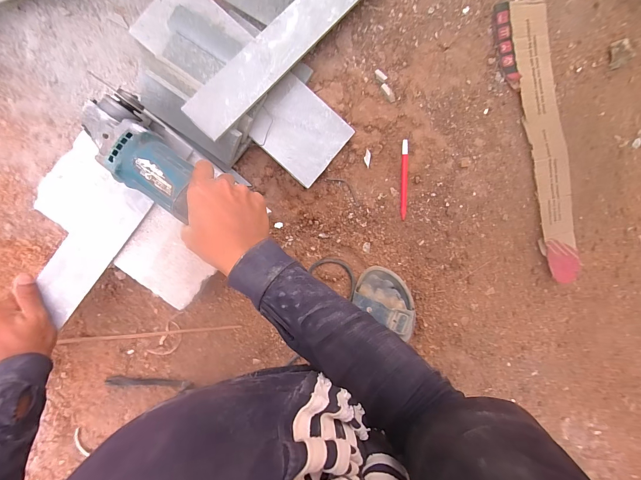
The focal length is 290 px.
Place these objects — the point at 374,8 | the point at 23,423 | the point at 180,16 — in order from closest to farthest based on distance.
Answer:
the point at 23,423 < the point at 180,16 < the point at 374,8

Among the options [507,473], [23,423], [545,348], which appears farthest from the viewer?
[545,348]

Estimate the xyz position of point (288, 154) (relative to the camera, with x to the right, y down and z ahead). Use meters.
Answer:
(-0.050, -0.134, 0.449)

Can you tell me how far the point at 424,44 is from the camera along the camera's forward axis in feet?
1.619

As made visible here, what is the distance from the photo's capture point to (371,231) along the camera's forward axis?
0.503 metres

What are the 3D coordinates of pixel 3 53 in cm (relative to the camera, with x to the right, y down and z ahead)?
(-47.6, -28.0, 43.2)

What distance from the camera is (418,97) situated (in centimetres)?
49.6

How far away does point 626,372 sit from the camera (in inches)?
22.95

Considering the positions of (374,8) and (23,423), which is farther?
(374,8)

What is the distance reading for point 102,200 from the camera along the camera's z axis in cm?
38.3

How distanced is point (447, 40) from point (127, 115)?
51.5 centimetres

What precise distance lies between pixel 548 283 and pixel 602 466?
435mm

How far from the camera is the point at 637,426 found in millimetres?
591

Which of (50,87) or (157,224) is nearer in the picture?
(157,224)

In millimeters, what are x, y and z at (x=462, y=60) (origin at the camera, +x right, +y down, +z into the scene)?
(247, -314, 502)

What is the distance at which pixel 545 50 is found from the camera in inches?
19.95

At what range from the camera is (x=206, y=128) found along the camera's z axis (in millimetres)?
387

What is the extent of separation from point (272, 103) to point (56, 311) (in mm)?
425

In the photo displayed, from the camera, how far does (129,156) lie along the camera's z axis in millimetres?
311

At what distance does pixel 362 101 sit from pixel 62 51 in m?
0.462

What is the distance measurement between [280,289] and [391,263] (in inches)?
11.69

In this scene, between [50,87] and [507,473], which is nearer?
[507,473]

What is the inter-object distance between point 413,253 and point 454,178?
0.149m
